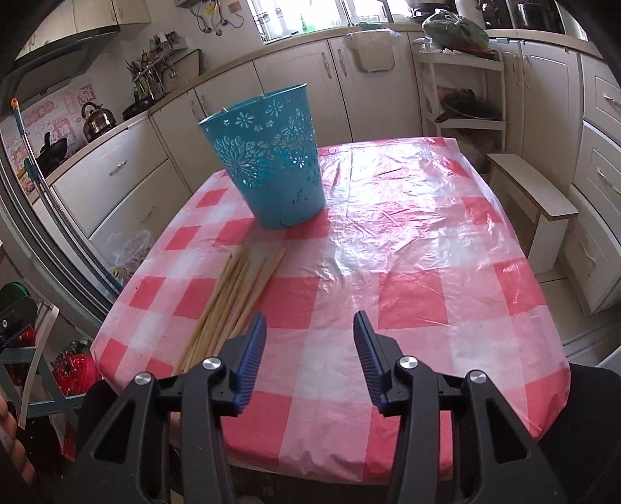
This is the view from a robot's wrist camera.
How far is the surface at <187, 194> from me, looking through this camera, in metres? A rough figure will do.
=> 1.43 m or so.
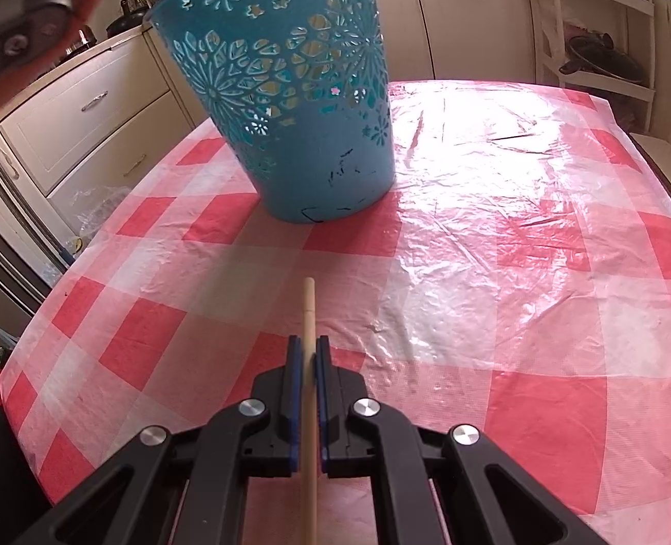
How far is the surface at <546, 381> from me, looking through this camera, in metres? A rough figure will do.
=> 0.10 m or so.
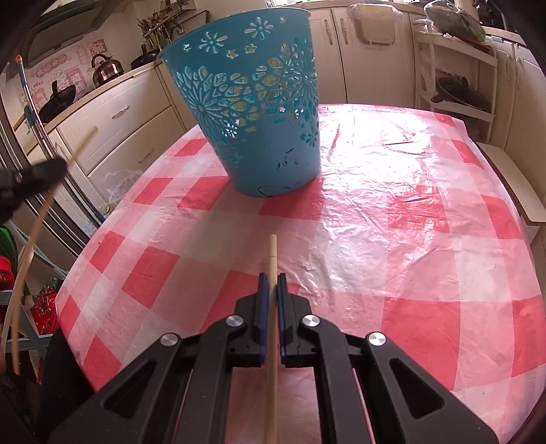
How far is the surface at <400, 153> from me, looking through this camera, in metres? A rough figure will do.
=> 0.19 m or so.
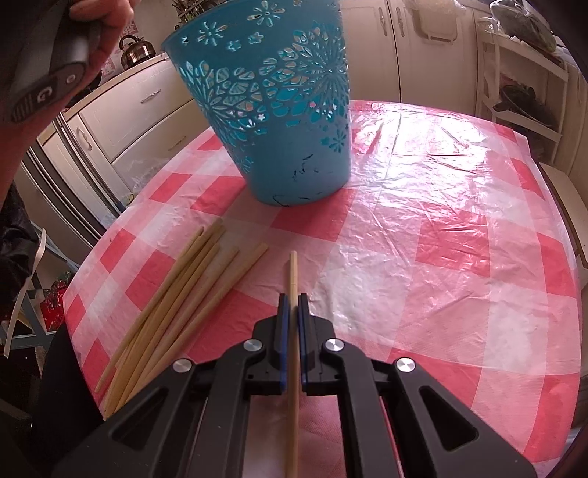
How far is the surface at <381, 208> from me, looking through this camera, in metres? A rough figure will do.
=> 0.16 m or so.
